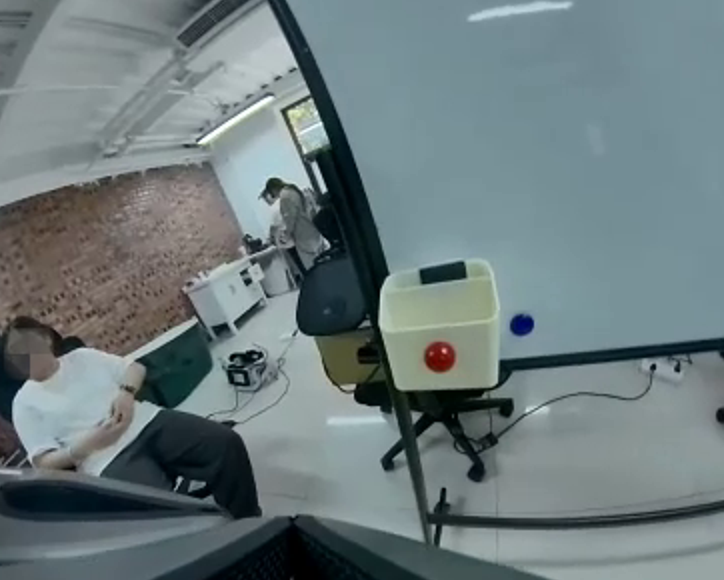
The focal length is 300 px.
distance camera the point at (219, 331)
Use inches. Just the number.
139.9
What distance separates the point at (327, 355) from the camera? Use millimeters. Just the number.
1052
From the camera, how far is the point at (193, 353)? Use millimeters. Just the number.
2734
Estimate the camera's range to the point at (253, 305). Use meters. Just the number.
3.811
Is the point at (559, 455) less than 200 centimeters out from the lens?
yep
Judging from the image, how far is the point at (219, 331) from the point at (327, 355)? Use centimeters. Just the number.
302.9
